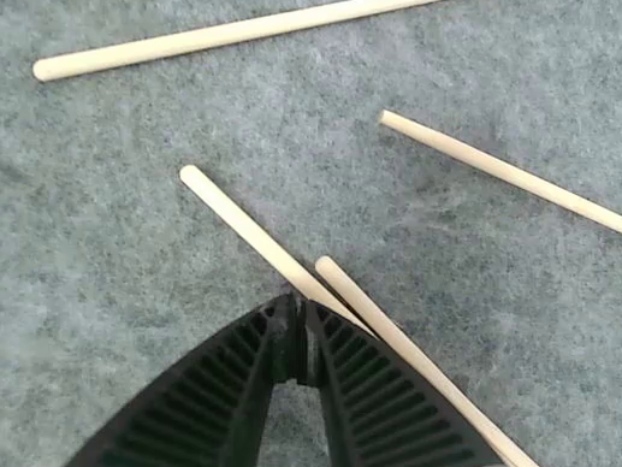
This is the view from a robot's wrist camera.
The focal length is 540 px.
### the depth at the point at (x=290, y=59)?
Close to 17.4 centimeters.

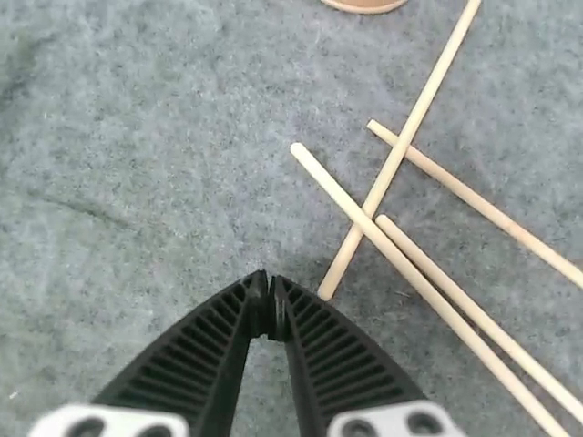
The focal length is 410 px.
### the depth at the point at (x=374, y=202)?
Close to 17.4 centimeters.

